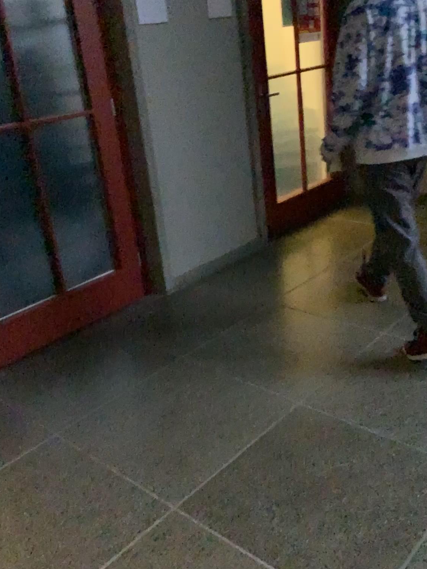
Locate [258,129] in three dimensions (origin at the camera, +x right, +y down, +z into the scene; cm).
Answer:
(30, -104, 400)

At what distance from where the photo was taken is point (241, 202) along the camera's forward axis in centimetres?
402

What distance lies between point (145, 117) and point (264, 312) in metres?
1.24

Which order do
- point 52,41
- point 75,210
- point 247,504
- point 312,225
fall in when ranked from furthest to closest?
point 312,225 > point 75,210 > point 52,41 > point 247,504

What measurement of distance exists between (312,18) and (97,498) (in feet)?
12.1

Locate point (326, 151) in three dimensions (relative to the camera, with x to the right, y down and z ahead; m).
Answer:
(0.50, -0.58, 2.62)

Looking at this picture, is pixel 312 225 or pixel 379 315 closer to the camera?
pixel 379 315

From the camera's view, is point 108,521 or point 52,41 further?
point 52,41

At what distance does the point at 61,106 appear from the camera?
298 cm

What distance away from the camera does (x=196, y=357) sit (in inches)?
113

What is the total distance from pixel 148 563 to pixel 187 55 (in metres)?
2.69

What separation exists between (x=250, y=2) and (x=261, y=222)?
1.43m

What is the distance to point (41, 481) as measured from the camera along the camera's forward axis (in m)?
2.16

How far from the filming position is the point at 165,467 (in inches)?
84.6

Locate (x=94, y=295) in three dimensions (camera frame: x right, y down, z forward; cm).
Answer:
(-65, 6, 331)

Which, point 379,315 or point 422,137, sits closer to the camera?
point 422,137

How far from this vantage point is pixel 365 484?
6.44ft

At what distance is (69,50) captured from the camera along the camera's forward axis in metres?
3.05

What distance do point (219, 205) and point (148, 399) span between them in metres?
1.66

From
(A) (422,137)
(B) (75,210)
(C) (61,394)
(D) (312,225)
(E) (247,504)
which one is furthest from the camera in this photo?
(D) (312,225)

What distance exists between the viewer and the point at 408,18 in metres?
2.29

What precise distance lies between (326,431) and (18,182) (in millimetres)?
1791

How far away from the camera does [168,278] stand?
361 centimetres
